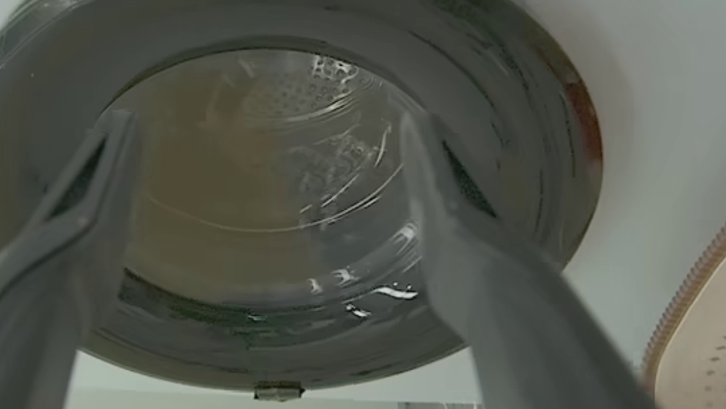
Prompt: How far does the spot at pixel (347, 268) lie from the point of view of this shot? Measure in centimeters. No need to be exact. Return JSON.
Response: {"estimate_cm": 67}

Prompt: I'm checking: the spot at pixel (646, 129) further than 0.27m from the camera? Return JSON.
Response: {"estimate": true}

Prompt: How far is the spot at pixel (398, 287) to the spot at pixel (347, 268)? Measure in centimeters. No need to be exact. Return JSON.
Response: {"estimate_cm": 6}

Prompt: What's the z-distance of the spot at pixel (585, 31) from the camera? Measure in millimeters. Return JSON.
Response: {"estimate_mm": 486}

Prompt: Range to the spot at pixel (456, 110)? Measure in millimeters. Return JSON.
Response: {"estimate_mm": 466}

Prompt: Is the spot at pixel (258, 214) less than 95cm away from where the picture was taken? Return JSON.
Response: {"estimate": true}

